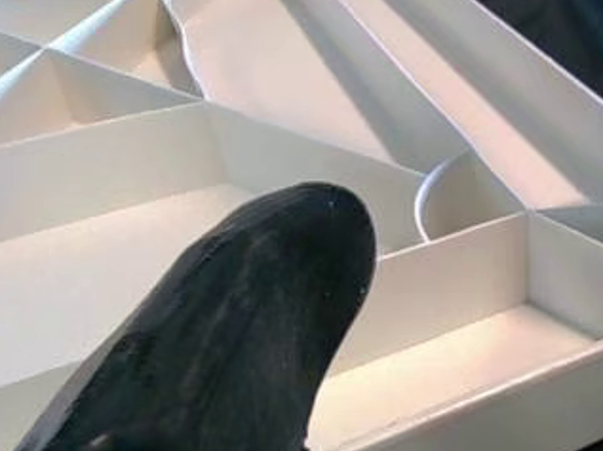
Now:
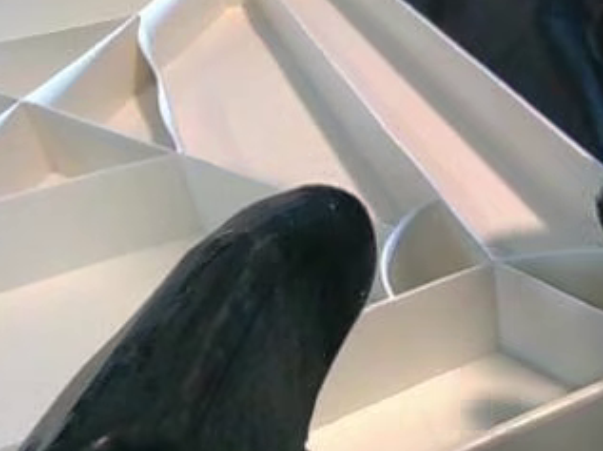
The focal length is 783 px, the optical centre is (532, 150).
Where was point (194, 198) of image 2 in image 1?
[221, 147]
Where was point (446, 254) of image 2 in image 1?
[479, 202]
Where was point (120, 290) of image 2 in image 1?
[145, 233]
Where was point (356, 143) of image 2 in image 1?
[381, 99]
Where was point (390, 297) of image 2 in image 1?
[424, 242]
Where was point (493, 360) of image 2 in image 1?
[522, 309]
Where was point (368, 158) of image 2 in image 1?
[395, 112]
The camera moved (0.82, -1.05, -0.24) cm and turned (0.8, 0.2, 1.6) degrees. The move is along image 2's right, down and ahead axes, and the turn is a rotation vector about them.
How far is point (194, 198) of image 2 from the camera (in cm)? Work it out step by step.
In image 1: (221, 147)
Lens distortion: small
Corrected for the turn = (221, 147) rotated by (-0.8, -0.2, -1.6) degrees = (218, 167)
Parallax in y = 167 - 198 = -31 px
Pixels from centre = 167 - 150 = 17 px
Depth = (focal length × move down - pixels from centre × move ahead) / parallax = (783 × (-1.05) - 17 × (-0.24)) / (-31) = (-822.15 - (-4.08)) / (-31) = -818.07 / (-31) = 26.4 cm
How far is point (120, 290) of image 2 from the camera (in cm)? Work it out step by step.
In image 1: (145, 233)
Lens distortion: small
Corrected for the turn = (145, 233) rotated by (-0.8, -0.2, -1.6) degrees = (144, 255)
Parallax in y = 255 - 290 = -35 px
Pixels from centre = 255 - 150 = 105 px
Depth = (focal length × move down - pixels from centre × move ahead) / parallax = (783 × (-1.05) - 105 × (-0.24)) / (-35) = (-822.15 - (-25.2)) / (-35) = -796.95 / (-35) = 22.8 cm
